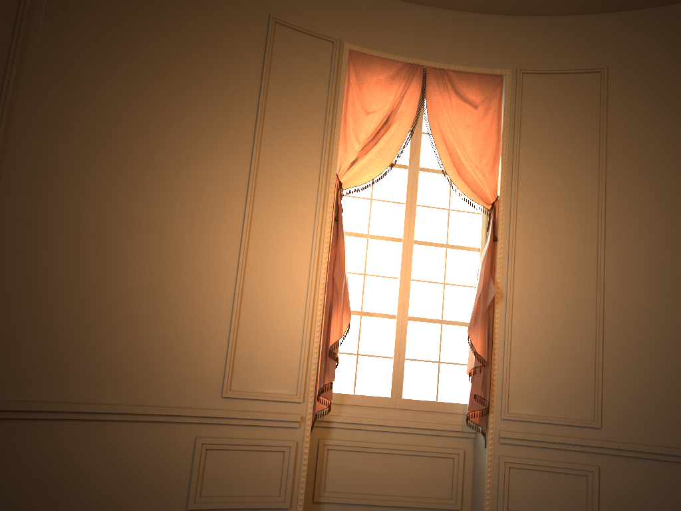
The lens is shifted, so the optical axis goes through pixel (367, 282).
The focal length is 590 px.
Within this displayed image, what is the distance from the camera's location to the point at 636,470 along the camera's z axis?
13.5 feet

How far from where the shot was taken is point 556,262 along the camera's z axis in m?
4.51

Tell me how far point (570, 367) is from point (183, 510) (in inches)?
112

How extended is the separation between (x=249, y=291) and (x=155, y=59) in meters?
1.64

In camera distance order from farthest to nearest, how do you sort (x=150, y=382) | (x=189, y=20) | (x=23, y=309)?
(x=189, y=20), (x=150, y=382), (x=23, y=309)

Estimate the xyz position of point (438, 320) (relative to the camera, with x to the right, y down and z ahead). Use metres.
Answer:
(0.56, 0.30, 4.69)

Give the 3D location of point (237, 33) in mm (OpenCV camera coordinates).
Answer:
(-937, -1794, 4250)

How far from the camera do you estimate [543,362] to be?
14.4 feet

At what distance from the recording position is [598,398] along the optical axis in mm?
4244

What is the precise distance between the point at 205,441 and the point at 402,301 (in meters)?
1.80

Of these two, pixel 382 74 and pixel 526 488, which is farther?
pixel 382 74

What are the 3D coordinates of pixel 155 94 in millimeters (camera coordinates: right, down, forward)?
(-1381, -1221, 3834)

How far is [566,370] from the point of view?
4.35 meters

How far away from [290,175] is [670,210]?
2812mm

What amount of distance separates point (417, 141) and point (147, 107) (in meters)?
2.13

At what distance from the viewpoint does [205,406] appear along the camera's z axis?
3864mm

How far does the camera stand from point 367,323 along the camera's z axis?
4.61 m

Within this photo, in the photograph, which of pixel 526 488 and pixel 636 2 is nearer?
pixel 526 488

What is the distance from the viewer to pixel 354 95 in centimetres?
464

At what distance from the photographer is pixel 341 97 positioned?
180 inches

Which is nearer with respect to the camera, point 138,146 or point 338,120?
point 138,146

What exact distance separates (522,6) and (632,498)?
3850mm

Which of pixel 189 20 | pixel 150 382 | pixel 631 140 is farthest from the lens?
pixel 631 140
